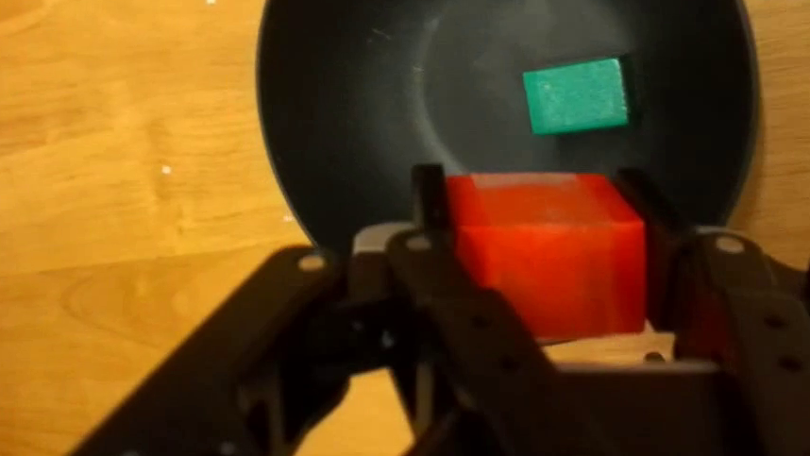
<question>What's the physical length of the green block at (580,97)?</question>
<answer>4 centimeters</answer>
<question>Would a ruler show the green block at (580,97) as wider than 1.3 centimeters? Yes or no?</question>
<answer>yes</answer>
<question>Let me know the depth of the red-orange block at (560,270).</question>
<answer>13 centimeters</answer>
